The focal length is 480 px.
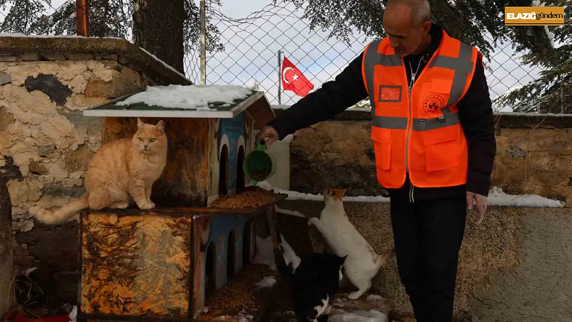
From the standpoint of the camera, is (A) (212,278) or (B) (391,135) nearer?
(B) (391,135)

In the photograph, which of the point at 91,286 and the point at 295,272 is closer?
the point at 91,286

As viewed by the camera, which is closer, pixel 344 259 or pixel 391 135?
pixel 391 135

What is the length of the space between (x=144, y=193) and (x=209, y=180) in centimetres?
35

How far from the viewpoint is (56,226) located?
3.15m

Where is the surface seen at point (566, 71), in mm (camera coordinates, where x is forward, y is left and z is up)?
(4488, -2600, 826)

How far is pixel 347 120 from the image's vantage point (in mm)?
4074

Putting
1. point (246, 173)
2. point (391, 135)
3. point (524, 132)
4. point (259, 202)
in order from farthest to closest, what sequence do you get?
point (524, 132), point (246, 173), point (259, 202), point (391, 135)

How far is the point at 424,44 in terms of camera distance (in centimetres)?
223

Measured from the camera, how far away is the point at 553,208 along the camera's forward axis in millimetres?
3615

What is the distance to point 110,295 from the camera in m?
2.40

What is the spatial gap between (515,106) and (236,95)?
118 inches

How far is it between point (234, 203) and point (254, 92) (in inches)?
28.2

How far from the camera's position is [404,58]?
2.28 meters

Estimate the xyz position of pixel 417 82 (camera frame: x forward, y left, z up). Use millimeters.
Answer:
(2191, -596, 357)

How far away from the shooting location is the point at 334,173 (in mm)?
4102

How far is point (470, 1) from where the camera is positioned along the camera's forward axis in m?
4.62

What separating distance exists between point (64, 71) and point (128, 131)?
75cm

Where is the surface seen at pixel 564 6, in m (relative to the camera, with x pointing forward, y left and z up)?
(4.70, -2.70, 1.49)

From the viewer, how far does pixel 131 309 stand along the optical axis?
2.40 m

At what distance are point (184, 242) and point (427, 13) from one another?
1.54 meters

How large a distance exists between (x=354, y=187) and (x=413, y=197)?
6.02 feet

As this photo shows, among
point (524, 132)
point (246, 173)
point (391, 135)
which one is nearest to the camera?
point (391, 135)
